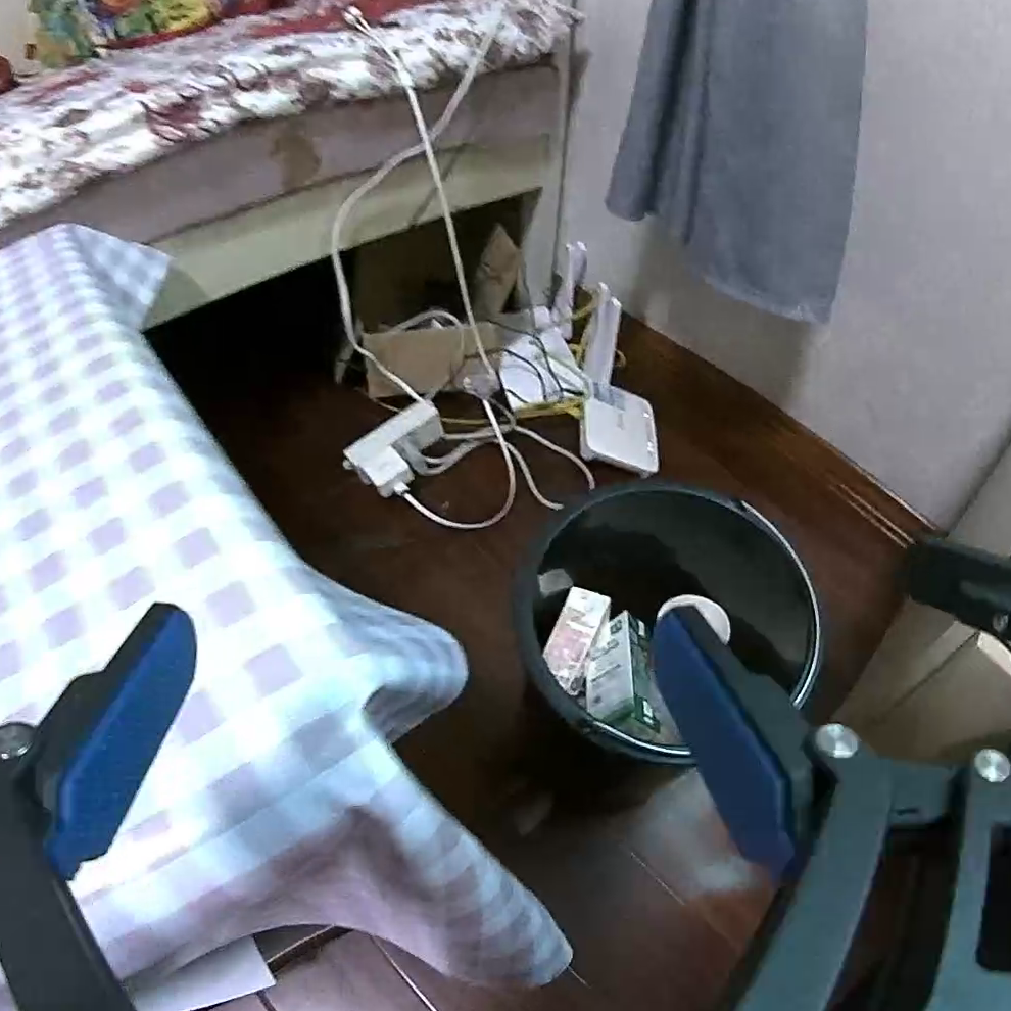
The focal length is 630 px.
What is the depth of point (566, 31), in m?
0.708
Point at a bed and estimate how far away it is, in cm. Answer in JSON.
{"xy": [128, 93], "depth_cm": 52.6}
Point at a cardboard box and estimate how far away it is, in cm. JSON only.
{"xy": [424, 348], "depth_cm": 88.5}
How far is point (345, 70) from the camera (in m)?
0.592
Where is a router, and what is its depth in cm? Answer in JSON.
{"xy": [619, 425], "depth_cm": 83.2}
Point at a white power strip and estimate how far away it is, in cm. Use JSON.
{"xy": [393, 445], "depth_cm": 80.2}
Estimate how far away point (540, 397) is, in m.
0.895
